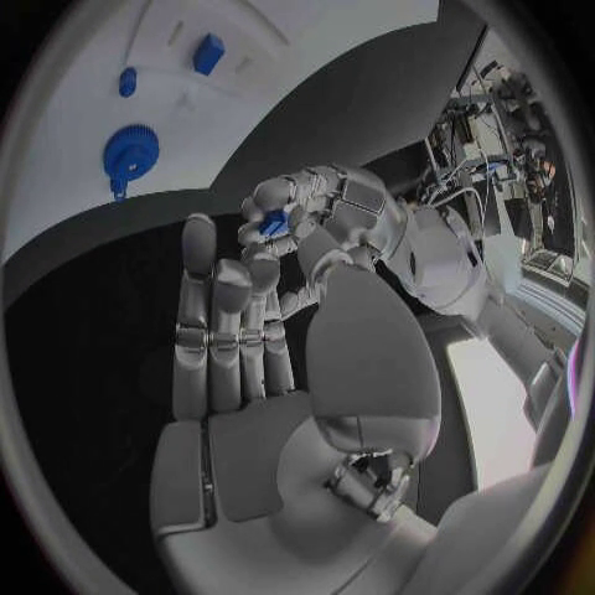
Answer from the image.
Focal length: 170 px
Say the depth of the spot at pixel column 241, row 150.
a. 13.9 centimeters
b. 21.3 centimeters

b

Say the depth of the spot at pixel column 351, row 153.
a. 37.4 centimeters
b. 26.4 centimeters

a

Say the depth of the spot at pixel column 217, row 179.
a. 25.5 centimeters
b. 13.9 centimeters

a

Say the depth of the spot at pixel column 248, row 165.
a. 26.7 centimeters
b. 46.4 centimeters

a

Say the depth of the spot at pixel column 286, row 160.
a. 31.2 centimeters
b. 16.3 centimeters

a

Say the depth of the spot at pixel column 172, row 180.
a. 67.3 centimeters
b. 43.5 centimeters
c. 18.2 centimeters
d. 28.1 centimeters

c

